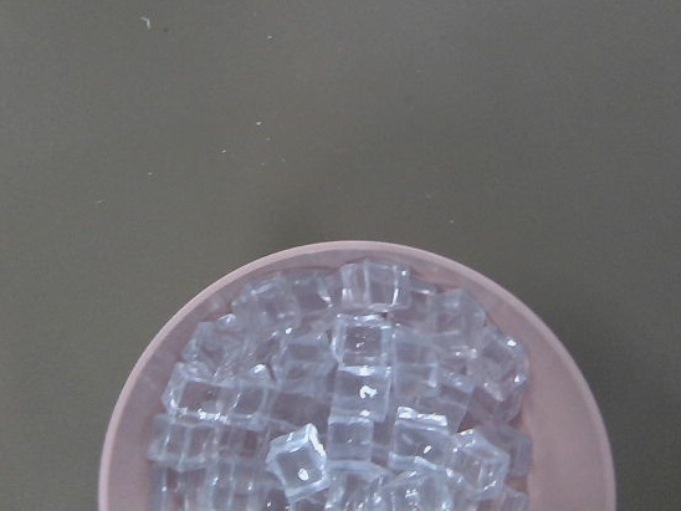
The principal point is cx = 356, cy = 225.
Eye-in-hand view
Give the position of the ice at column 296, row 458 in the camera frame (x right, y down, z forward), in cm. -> (-2.6, 10.3, 25.7)
